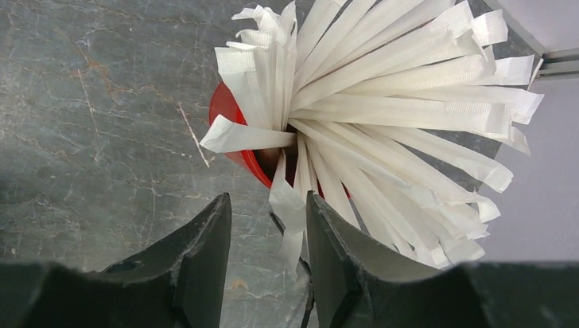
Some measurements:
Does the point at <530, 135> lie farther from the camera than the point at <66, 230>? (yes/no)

yes

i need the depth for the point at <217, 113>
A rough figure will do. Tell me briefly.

32 centimetres from the camera.

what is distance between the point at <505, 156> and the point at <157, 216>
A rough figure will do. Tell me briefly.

Roughly 47 centimetres.

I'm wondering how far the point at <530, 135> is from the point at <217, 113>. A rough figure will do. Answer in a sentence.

My estimate is 44 centimetres.

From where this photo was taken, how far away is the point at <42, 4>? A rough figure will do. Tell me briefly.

Maybe 27 centimetres.

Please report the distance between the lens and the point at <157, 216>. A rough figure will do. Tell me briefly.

About 33 centimetres.

